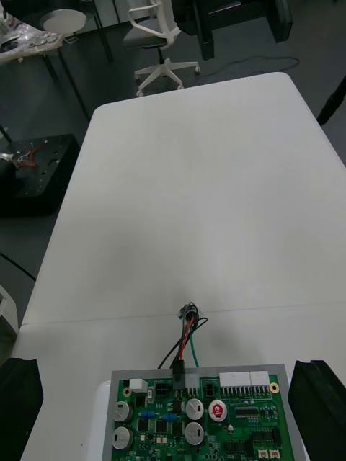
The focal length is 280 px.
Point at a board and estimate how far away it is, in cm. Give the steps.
Position in the image: (251, 423)
Endpoints: (130, 417), (285, 417)
Span in the image = 285 - 130 = 155 px
Real span ≈ 15.6 cm
Distance = focal length · real span / span in the image = 280 · 15.6 / 155 = 28.2 cm
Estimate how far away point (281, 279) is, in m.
0.521
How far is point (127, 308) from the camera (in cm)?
54.7
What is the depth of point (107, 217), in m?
0.719
